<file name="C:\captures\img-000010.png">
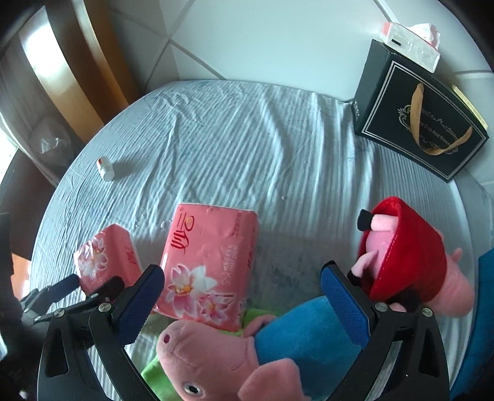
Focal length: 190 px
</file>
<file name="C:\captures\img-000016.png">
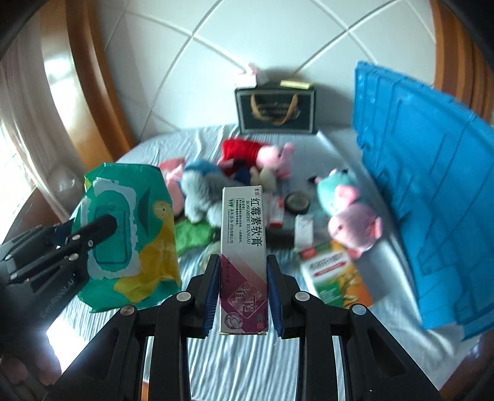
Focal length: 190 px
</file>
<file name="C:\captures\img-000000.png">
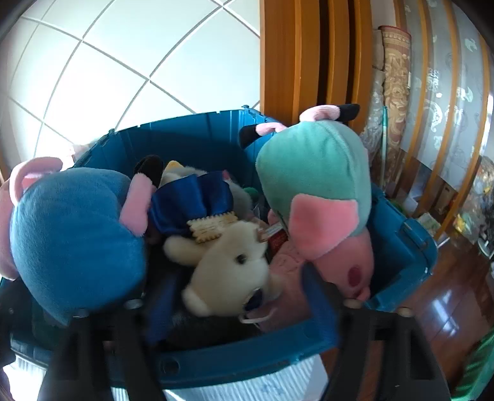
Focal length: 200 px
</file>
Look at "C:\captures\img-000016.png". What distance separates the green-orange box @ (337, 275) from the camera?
roughly 0.267 m
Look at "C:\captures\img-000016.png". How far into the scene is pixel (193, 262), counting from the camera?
roughly 0.339 m
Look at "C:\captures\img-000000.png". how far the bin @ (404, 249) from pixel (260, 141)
roughly 0.355 m
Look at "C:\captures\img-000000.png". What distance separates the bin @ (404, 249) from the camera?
roughly 0.119 m
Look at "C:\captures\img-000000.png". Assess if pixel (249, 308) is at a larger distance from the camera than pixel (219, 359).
yes
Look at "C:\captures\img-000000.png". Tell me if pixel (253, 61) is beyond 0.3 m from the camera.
yes
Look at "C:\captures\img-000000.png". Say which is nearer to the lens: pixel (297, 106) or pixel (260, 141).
pixel (260, 141)
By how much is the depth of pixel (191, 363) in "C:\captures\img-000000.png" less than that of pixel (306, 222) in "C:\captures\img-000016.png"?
0.272 m
